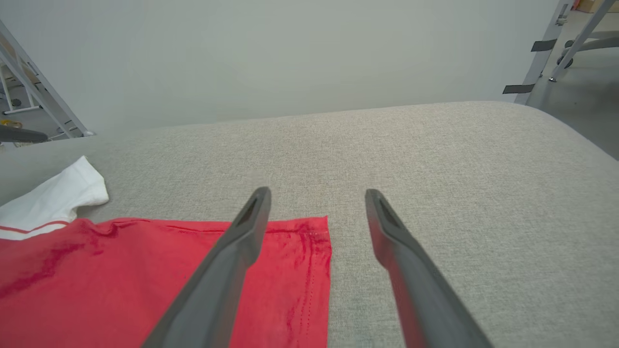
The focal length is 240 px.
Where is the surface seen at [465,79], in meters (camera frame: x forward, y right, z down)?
(0.518, 0.351, -0.208)

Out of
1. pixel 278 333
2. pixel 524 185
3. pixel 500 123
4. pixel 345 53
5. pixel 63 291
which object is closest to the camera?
pixel 278 333

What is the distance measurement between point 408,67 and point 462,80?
128 mm

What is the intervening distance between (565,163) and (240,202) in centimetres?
34.6

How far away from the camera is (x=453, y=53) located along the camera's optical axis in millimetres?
484

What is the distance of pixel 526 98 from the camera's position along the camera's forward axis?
541mm

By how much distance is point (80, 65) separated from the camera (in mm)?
561

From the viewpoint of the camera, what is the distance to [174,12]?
468 mm

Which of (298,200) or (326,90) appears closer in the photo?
(298,200)

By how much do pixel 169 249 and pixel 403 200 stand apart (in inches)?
8.24

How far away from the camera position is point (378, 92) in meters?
0.55

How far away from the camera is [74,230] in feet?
0.68

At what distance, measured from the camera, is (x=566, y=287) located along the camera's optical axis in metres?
0.15

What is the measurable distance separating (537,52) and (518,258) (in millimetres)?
539

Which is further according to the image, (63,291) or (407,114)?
(407,114)

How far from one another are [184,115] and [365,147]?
55.0 centimetres

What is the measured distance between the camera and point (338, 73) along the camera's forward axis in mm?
531

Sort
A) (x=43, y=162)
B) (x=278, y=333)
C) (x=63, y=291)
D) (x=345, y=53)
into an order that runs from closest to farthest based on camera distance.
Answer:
(x=278, y=333) < (x=63, y=291) < (x=43, y=162) < (x=345, y=53)

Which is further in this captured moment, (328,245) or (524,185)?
(524,185)

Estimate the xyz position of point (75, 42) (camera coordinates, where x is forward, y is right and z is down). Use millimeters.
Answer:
(522, -543, -304)

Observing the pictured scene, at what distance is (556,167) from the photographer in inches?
9.38

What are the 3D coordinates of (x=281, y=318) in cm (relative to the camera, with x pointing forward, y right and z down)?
(15.6, -1.8, 9.7)

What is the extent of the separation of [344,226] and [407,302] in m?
0.14
